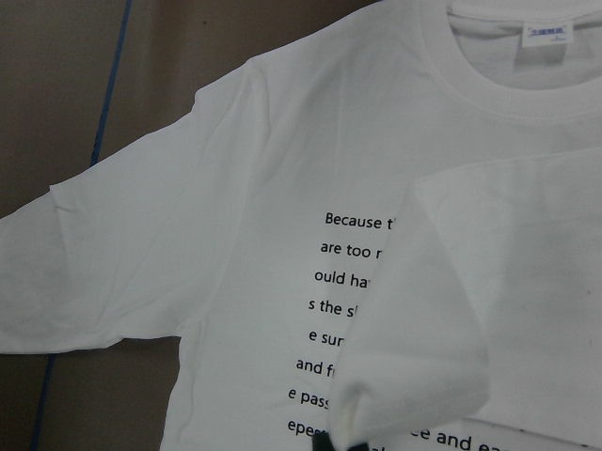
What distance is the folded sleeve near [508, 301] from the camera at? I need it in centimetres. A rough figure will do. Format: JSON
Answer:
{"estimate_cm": 28}
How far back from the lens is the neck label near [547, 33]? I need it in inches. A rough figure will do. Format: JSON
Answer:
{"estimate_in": 12}
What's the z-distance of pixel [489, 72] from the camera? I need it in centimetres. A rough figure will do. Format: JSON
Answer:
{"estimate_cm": 31}
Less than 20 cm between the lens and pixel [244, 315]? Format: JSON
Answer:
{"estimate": false}
